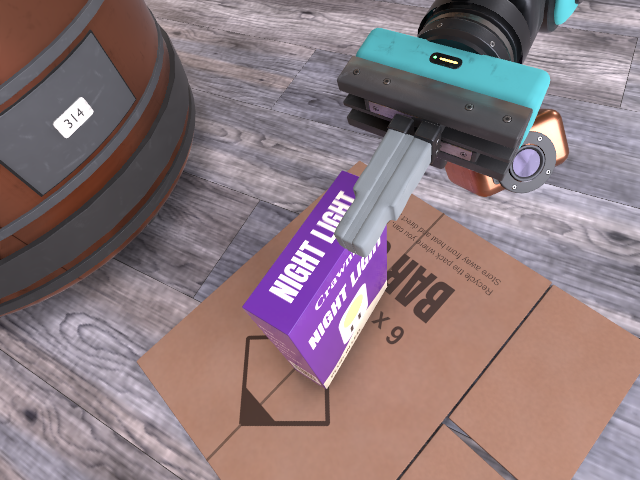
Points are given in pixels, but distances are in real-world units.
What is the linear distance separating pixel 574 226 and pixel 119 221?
59.9 centimetres

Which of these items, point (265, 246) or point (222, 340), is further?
point (265, 246)

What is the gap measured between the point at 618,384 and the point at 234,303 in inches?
17.89

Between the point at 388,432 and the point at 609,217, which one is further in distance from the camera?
the point at 609,217

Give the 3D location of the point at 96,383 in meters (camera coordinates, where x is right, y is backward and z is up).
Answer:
(-0.289, -0.523, -0.186)

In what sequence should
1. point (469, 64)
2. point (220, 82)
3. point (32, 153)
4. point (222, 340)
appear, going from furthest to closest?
point (220, 82) → point (222, 340) → point (32, 153) → point (469, 64)

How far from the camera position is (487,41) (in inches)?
8.92

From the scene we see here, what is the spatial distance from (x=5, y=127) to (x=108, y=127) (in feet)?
0.347

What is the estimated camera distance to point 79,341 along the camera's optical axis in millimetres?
557

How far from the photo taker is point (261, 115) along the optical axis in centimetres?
73.5

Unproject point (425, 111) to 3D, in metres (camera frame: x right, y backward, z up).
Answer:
(0.059, -0.227, 0.072)

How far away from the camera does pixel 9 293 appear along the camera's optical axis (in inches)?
19.28

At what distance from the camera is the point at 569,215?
545 mm

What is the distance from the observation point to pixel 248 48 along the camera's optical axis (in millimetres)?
845

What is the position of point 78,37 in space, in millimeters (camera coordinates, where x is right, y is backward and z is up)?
(-247, -413, 207)

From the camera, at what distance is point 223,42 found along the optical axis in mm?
869

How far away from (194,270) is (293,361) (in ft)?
0.799

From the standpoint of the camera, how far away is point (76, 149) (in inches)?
17.47

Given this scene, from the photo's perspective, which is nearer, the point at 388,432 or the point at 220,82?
the point at 388,432

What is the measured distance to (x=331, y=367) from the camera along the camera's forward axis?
44.5 centimetres

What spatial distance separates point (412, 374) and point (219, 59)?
723 mm

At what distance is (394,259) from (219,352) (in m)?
0.258

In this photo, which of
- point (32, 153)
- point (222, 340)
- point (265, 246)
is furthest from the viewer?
point (265, 246)
